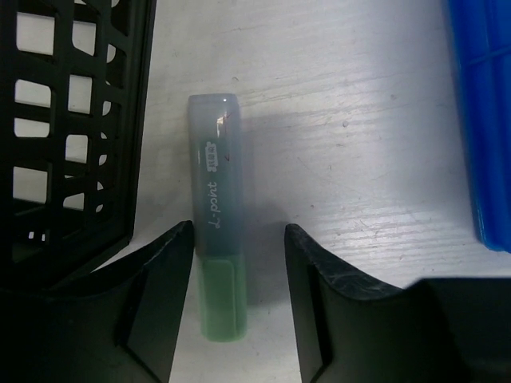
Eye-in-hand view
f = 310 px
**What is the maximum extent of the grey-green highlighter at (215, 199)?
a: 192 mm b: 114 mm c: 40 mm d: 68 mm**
b

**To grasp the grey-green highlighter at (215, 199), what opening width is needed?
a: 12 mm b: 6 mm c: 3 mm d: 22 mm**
d

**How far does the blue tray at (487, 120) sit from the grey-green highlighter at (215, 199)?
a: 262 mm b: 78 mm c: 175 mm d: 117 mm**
d

